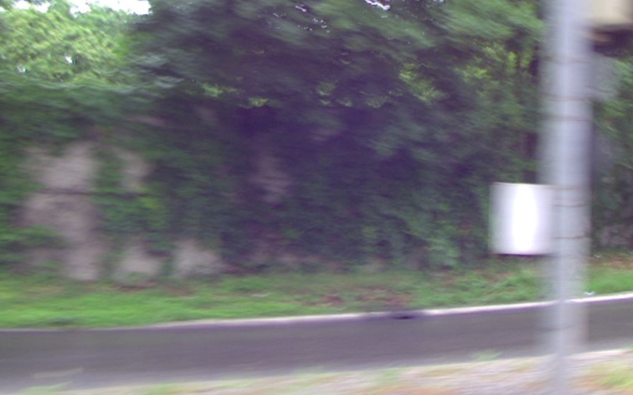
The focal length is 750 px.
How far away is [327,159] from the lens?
1303cm

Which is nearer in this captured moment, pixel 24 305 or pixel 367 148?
pixel 24 305

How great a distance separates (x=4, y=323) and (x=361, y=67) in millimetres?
5743

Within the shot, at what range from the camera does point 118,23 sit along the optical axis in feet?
35.8

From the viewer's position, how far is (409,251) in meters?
13.4

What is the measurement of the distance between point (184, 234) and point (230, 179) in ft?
3.83

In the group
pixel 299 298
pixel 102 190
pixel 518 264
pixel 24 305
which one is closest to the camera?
pixel 24 305

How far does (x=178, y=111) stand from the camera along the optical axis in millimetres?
11979

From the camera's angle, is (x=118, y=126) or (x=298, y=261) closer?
(x=118, y=126)

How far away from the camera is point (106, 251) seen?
11768 mm

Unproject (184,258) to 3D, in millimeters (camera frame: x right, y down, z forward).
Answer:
(-2182, 965, 12421)

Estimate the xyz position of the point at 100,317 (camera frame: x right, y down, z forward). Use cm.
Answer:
(-282, 151, 979)

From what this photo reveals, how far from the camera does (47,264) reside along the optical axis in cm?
1144

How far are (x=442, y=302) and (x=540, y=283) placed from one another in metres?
2.09

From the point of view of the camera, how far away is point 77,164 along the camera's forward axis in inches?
459

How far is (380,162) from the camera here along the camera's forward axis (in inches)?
514

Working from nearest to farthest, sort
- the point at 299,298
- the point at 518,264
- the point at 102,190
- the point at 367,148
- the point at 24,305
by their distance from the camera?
the point at 24,305, the point at 299,298, the point at 102,190, the point at 367,148, the point at 518,264

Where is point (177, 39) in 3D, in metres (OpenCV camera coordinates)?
(-2.00, -2.19, 10.73)

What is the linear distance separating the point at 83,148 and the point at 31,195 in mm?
1072

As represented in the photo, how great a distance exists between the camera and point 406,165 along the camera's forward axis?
42.7 ft

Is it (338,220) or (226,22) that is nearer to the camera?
(226,22)

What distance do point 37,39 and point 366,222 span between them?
4357 cm

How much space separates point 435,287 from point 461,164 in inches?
114
